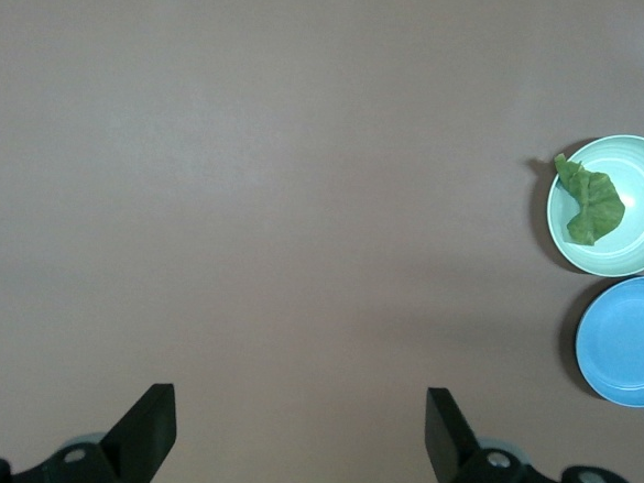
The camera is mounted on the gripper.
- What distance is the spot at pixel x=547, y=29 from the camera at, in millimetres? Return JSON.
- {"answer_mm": 592}
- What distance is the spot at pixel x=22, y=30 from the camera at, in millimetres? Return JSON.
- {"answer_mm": 604}
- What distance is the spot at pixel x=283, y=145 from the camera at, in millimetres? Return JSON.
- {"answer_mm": 613}
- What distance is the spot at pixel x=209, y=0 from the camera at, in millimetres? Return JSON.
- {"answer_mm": 596}
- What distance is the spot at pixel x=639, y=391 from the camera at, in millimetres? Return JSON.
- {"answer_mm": 628}
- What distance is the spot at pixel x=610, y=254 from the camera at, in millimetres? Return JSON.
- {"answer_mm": 610}
